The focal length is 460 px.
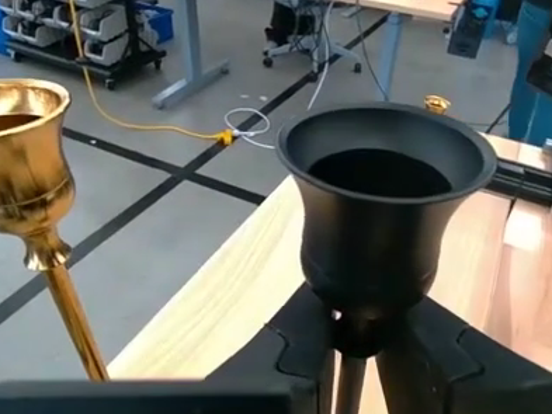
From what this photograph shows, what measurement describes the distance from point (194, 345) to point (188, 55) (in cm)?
276.4

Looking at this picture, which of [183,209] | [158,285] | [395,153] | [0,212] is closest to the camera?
[395,153]

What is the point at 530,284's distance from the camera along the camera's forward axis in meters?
0.518

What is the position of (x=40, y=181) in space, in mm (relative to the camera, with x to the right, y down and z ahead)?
(-53, -6, 107)

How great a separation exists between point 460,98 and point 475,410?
10.035 ft

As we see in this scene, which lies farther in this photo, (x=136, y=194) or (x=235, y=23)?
(x=235, y=23)

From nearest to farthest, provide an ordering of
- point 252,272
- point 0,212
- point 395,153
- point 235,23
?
point 395,153 → point 0,212 → point 252,272 → point 235,23

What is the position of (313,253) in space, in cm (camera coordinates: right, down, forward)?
(0.6, 0.8, 7.5)

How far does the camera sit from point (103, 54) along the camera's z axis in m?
2.724

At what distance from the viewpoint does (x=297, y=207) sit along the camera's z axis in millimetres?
389

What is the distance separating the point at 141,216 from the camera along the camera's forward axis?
6.308ft

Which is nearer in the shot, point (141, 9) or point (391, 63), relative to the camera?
point (391, 63)

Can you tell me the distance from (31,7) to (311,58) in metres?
1.784

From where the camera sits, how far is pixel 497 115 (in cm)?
261.8

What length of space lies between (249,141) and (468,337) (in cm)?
239.5

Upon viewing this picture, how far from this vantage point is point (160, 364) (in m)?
0.271

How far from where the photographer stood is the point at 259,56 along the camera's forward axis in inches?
131.27

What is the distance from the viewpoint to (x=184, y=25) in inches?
107.48

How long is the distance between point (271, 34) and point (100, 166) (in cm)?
163.2

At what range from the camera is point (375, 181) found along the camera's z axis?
0.087m

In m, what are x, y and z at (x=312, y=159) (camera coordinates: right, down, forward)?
(0.007, -0.009, 0.082)

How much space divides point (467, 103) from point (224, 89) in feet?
4.988

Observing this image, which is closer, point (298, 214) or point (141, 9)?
point (298, 214)
